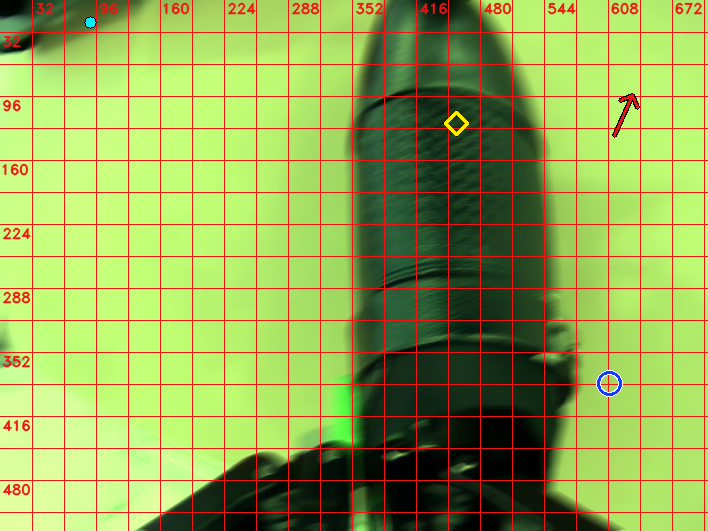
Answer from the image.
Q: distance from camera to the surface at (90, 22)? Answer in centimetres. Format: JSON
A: {"value_cm": 31.9}
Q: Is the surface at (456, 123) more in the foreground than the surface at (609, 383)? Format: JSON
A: {"value": true}
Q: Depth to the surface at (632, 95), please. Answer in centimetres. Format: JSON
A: {"value_cm": 17.4}
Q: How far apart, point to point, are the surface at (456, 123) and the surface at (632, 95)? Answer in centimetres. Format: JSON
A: {"value_cm": 11.5}
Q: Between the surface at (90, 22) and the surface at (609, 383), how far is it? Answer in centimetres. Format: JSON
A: {"value_cm": 50.0}
